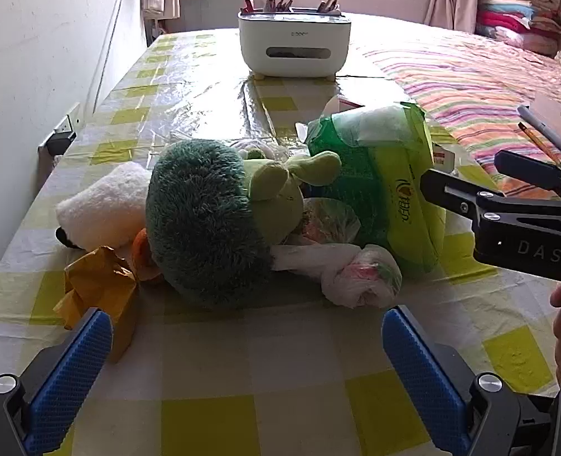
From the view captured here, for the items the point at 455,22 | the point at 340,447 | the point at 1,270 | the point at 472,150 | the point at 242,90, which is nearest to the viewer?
the point at 340,447

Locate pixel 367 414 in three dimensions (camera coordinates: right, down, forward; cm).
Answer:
(5.5, 11.3, 18.2)

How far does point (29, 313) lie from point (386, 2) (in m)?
3.08

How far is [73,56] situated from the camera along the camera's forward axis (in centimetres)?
73.2

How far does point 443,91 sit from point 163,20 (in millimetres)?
1838

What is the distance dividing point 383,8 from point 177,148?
2964 mm

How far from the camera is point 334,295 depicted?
0.719ft

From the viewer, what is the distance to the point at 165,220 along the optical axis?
17.6 centimetres

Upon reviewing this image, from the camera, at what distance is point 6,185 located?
1.636 feet

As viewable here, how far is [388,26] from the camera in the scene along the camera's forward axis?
113.5 cm

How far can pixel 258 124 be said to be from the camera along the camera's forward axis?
0.45 metres

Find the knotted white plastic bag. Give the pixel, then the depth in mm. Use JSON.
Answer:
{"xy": [361, 279], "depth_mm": 199}

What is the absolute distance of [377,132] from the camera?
0.22 m

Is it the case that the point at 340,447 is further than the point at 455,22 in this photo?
No

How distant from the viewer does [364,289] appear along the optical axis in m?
0.20

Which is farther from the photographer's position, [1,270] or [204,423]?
[1,270]

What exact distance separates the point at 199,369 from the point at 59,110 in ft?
2.63

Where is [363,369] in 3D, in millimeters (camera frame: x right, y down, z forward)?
(55, 91, 205)

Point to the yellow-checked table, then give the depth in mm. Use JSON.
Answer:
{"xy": [211, 433], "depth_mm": 169}
